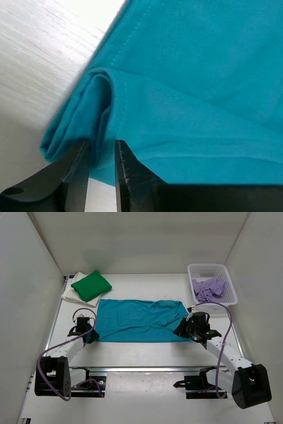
### In the photo, does the teal cloth at pixel (200, 56) appear to the left of the hand?
no

### How far ahead of your fingertips is the teal cloth at pixel (200, 56), counting only the way the gripper faces?
2.2 in

